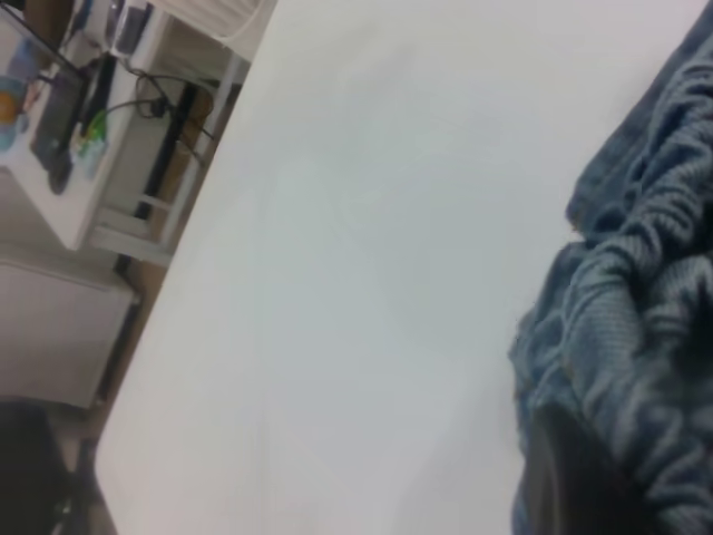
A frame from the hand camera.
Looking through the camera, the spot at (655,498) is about 11.0 centimeters away.
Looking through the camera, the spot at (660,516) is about 10.9 centimeters away.
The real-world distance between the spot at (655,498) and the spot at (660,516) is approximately 0.3 centimeters.
